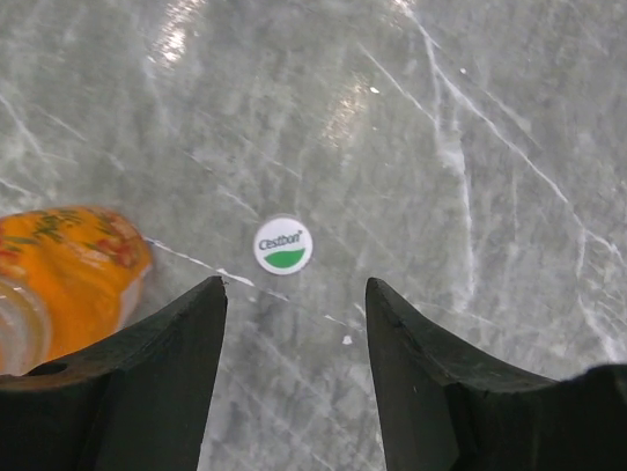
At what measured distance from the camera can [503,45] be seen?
245 mm

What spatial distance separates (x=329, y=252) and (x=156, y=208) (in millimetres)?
97

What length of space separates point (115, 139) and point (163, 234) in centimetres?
5.5

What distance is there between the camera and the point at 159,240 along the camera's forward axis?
24.8cm

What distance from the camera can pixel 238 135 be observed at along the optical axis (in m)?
0.24

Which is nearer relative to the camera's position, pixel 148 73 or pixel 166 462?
pixel 166 462

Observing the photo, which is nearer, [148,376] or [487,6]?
[148,376]

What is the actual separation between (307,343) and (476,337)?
0.340 ft

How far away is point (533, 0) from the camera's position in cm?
24.3

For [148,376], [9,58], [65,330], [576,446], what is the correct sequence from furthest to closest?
1. [9,58]
2. [65,330]
3. [148,376]
4. [576,446]

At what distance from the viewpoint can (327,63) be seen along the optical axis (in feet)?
0.78

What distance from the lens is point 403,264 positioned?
0.27m

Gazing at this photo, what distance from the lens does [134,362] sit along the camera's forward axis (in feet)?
0.26

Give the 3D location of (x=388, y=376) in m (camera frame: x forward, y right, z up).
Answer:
(0.103, 0.017, -0.032)

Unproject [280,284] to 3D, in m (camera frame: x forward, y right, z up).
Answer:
(0.259, -0.019, -0.028)

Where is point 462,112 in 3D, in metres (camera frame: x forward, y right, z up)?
(0.251, 0.082, 0.068)

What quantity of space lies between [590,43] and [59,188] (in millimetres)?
299

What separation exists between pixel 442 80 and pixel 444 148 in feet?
0.12

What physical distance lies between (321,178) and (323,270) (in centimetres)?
5.2

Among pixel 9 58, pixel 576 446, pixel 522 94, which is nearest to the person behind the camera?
pixel 576 446

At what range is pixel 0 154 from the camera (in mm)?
231

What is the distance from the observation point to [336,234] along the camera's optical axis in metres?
0.26
